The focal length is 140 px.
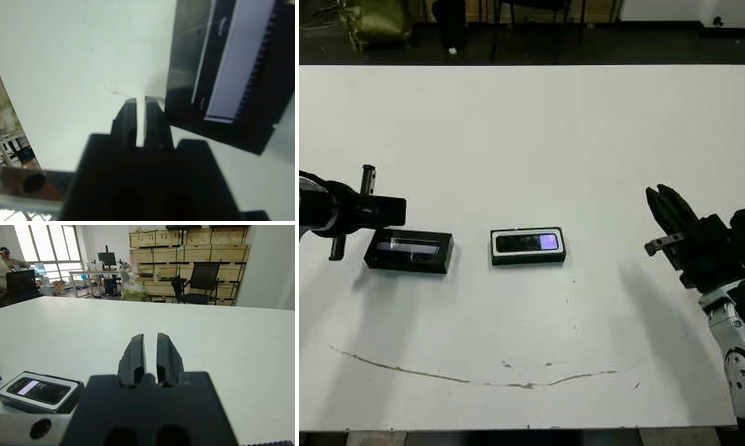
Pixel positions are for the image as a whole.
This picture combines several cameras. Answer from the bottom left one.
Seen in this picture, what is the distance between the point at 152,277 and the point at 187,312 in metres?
2.90

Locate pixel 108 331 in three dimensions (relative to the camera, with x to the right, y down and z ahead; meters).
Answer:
(-0.124, -0.033, 0.389)

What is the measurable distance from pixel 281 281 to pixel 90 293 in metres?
4.58

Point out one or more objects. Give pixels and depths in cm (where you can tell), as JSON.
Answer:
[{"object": "box", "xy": [69, 398], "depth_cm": 17.4}, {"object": "black office chair", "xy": [195, 285], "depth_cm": 243.7}, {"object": "person", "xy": [6, 259]}]

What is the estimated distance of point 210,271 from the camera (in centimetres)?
226.1

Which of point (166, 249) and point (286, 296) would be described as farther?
point (166, 249)

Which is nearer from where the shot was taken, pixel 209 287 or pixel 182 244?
pixel 209 287

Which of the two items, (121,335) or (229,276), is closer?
(121,335)

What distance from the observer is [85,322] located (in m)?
0.45

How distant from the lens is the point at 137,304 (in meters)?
0.63

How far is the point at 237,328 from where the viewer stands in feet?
1.28

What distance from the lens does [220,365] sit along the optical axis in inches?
10.04

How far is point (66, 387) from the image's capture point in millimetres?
187

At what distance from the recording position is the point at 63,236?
410.6cm

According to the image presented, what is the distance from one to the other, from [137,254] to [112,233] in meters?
1.39

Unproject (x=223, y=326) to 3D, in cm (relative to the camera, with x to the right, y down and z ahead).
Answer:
(20.9, -4.8, 40.2)

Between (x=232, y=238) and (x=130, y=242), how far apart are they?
2050 millimetres

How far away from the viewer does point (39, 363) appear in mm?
268
